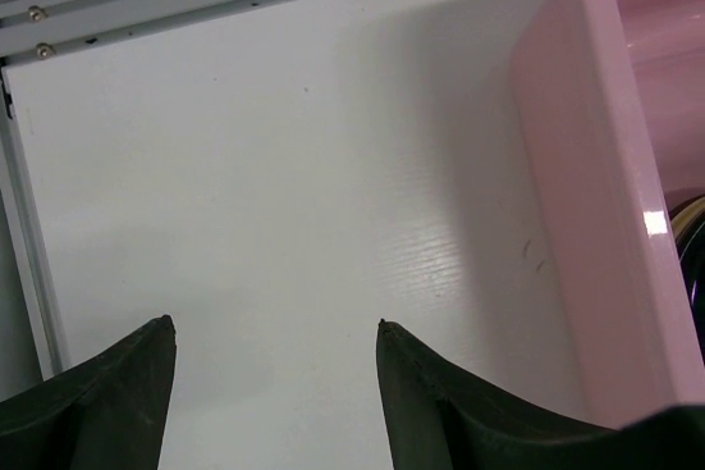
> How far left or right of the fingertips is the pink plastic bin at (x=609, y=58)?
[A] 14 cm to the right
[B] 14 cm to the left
[A]
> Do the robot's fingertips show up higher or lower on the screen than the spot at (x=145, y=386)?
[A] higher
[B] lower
[A]
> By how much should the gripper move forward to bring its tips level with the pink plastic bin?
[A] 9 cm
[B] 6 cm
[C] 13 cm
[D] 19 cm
[C]
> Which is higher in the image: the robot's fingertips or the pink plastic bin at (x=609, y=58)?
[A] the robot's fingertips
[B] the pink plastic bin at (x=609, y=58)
[B]
